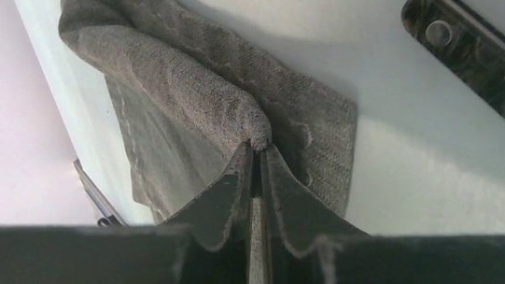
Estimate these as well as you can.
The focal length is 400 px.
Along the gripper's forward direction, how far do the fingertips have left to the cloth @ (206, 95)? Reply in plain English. The remaining forward travel before the fingers are even with the cloth @ (206, 95) is 35 millimetres.
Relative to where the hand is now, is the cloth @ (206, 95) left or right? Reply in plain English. In the photo, the cloth @ (206, 95) is found to the left of the gripper.
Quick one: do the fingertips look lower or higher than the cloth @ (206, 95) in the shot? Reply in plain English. In the shot, the fingertips appear lower than the cloth @ (206, 95).
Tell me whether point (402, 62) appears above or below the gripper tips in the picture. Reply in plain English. Point (402, 62) appears above the gripper tips in the picture.
